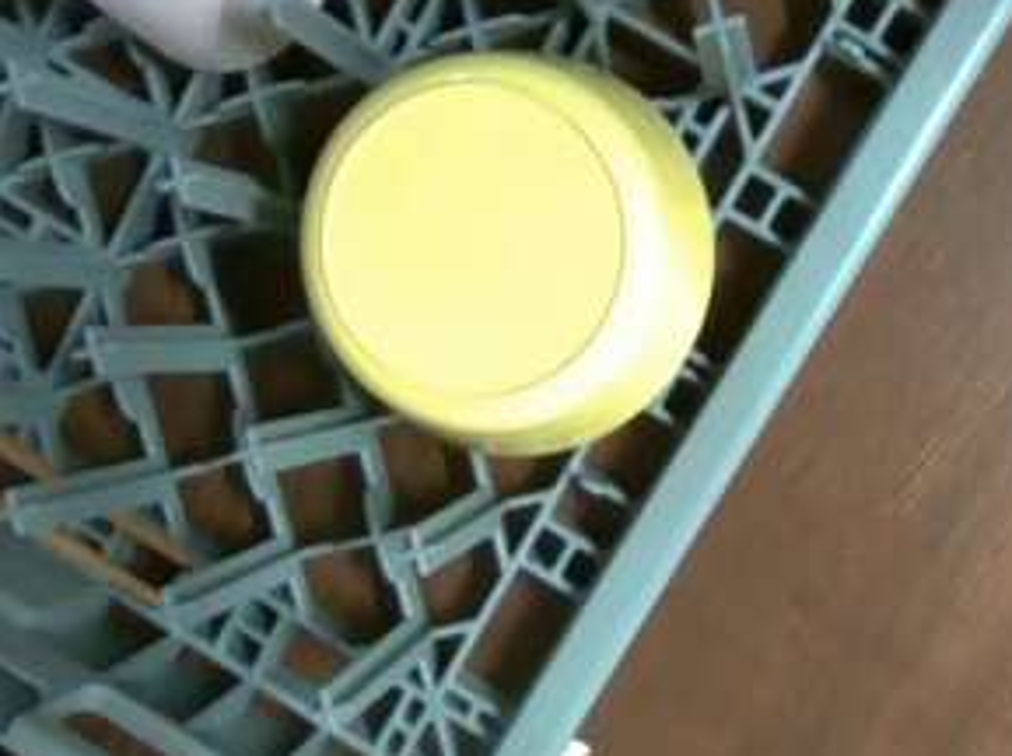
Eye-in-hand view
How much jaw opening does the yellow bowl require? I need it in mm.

about 110 mm

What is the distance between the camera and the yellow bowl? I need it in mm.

about 296 mm

